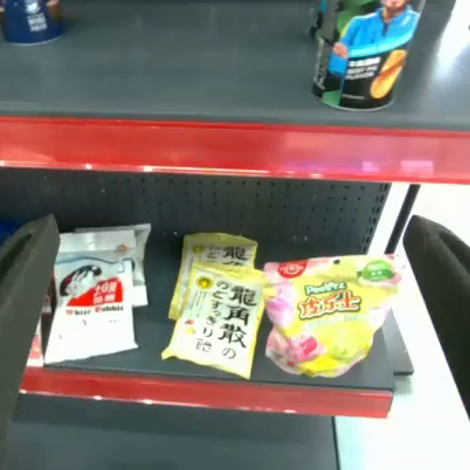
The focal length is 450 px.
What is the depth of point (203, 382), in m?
0.651
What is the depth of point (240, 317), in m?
0.696
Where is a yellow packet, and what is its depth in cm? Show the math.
Pixel: (221, 304)
Edge pixels: (184, 302), (261, 321)
Size in the image = sqrt((261 - 184)^2 + (321 - 302)^2) = 79 px
Real size: about 12.2 cm
Depth = focal length * real size / size in the image = 450 * 12.2 / 79 = 69.5 cm
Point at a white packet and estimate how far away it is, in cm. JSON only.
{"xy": [93, 296], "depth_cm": 70.3}
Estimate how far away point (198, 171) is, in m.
0.353
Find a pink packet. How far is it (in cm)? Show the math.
Pixel: (326, 315)
Edge pixels: (267, 316), (384, 316)
Size in the image = 384 - 267 = 117 px
Real size: about 15.2 cm
Depth = focal length * real size / size in the image = 450 * 15.2 / 117 = 58.5 cm
